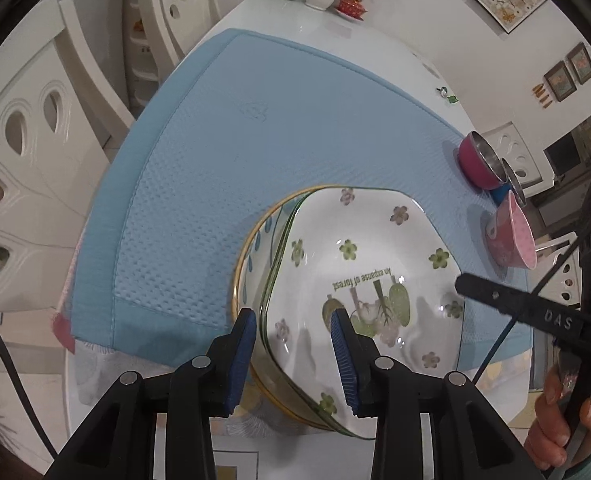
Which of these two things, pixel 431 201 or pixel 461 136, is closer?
pixel 431 201

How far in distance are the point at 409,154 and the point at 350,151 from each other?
11.7 centimetres

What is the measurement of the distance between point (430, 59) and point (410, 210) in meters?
1.077

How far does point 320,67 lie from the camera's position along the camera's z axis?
33.4cm

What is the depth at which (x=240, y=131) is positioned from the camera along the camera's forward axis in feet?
0.757

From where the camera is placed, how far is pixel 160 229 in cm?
17.0

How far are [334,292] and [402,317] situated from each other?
0.073 metres

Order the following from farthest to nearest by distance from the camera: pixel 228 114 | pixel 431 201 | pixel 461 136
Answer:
1. pixel 461 136
2. pixel 431 201
3. pixel 228 114

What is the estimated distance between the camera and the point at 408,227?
0.678 ft

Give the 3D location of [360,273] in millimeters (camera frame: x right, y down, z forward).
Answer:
(53, 27, 196)

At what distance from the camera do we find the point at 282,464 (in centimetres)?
14.3

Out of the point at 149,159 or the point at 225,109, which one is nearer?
the point at 149,159

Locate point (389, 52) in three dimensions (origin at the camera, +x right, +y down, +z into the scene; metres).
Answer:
(0.292, -0.588, 0.566)

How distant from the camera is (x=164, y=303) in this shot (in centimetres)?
15.3

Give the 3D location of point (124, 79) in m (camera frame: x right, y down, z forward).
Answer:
(-0.826, -0.801, 0.802)

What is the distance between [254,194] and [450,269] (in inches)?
7.65

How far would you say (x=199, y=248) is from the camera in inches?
6.97

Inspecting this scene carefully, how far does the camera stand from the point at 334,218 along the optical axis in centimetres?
18.2

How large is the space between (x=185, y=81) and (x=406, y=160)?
0.309 m

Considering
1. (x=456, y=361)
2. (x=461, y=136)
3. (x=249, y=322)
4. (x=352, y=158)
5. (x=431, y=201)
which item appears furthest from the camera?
(x=461, y=136)

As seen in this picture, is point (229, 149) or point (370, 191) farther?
point (229, 149)

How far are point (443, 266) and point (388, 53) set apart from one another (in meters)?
0.704

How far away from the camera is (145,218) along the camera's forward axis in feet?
0.551
